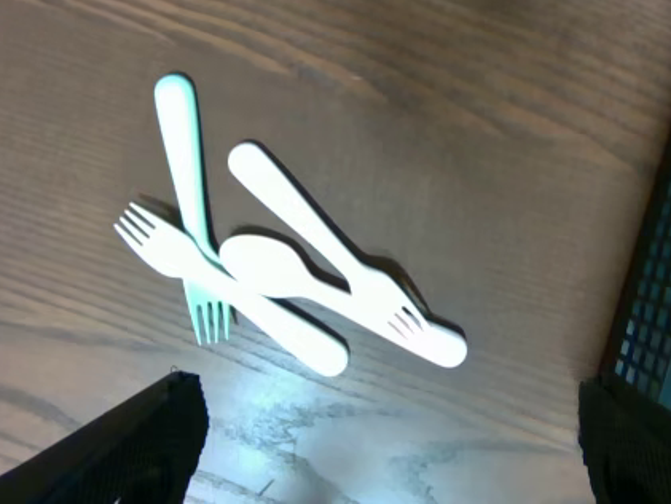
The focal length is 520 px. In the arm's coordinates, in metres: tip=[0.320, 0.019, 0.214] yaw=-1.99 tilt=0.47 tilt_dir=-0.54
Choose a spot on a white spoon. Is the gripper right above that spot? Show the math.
White spoon: at (260, 259)
Going straight down, the gripper lands at: (363, 278)
Error right in the image ≈ -0.060 m
Error up in the image ≈ 0.010 m
Image right, in the arm's axes = (cos(yaw), sin(yaw)) = (cos(-1.99), sin(-1.99)) = (-0.407, -0.913)
Image up, in the arm's axes = (-sin(yaw), cos(yaw)) = (0.913, -0.407)
Move = error right × image right + error up × image up = -0.060 × (-0.407, -0.913) + 0.010 × (0.913, -0.407) = (0.034, 0.051) m
Goal = tip + move = (0.320, 0.019) + (0.034, 0.051) = (0.354, 0.070) m
Length of the move = √(0.034² + 0.051²) = 0.061 m
Lined up (within 0.02 m)? 0.061 ≥ 0.02, so no
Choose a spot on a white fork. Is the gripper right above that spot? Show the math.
White fork: at (161, 243)
Going straight down, the gripper lands at: (363, 278)
Error right in the image ≈ -0.117 m
Error up in the image ≈ 0.020 m
Image right, in the arm's axes = (cos(yaw), sin(yaw)) = (cos(-1.99), sin(-1.99)) = (-0.407, -0.913)
Image up, in the arm's axes = (-sin(yaw), cos(yaw)) = (0.913, -0.407)
Move = error right × image right + error up × image up = -0.117 × (-0.407, -0.913) + 0.020 × (0.913, -0.407) = (0.066, 0.099) m
Goal = tip + move = (0.320, 0.019) + (0.066, 0.099) = (0.386, 0.118) m
Length of the move = √(0.066² + 0.099²) = 0.119 m
Lined up (within 0.02 m)? 0.119 ≥ 0.02, so no
